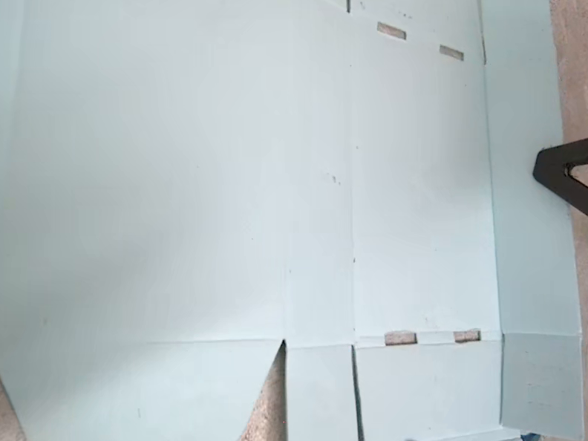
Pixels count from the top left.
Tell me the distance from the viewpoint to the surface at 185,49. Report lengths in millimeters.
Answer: Looks like 195 millimeters.
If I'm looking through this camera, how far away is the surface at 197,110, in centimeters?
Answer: The depth is 19.6 centimeters.
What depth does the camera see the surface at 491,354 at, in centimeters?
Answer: Around 26.9 centimeters.
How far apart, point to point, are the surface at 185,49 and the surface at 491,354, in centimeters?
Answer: Roughly 21.0 centimeters.
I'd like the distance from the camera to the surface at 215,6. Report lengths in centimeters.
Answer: 20.4 centimeters from the camera.
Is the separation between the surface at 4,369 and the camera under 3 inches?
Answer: No
